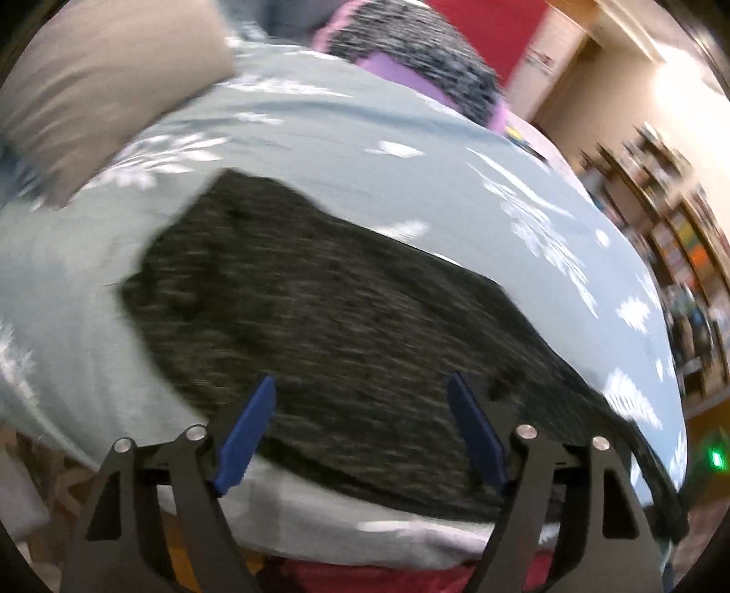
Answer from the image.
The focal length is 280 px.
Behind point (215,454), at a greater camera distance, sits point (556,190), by 476 millimeters.
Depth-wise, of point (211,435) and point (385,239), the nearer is point (211,435).
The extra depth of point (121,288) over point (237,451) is 72 millimeters.
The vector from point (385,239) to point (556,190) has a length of 598 millimeters.
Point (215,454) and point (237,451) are 9 millimeters apart.
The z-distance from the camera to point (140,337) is 135 millimeters.
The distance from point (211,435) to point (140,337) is 117 millimeters.
